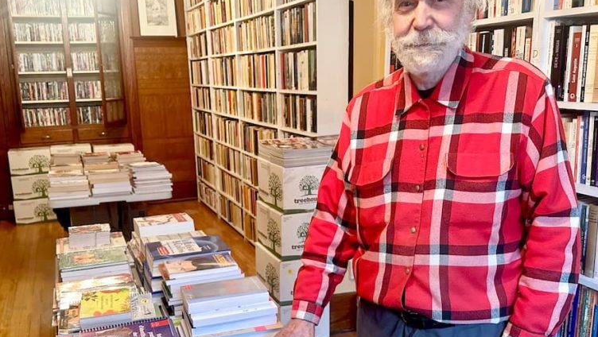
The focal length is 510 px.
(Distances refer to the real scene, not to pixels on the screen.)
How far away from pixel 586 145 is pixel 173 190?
5066 mm

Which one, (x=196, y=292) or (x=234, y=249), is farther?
(x=234, y=249)

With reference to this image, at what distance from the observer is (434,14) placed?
1.07 meters

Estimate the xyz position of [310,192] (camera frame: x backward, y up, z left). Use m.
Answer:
(-2.67, -0.13, -0.06)

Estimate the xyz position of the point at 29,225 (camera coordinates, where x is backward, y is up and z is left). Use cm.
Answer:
(-517, -58, 277)

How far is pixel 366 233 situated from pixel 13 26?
5.22m

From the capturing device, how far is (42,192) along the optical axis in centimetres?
523

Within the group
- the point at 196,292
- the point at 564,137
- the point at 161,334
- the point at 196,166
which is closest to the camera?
the point at 564,137

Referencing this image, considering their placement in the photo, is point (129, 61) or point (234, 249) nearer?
point (234, 249)

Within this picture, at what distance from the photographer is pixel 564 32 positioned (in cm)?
166

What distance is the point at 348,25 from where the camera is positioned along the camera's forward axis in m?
3.13

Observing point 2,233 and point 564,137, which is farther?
point 2,233

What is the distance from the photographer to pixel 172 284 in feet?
5.26

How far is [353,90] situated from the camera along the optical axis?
3207mm

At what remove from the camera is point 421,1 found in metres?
1.06

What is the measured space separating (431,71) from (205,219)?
14.6 feet

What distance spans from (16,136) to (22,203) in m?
0.72

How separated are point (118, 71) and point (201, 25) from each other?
1.08 metres

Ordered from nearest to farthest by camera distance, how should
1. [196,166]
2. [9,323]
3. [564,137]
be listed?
[564,137]
[9,323]
[196,166]

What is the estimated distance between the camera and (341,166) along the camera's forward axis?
49.8 inches

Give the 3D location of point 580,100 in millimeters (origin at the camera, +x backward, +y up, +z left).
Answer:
(-1635, 212, -873)

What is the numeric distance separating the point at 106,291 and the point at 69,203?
1.62 meters

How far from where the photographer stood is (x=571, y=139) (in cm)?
168
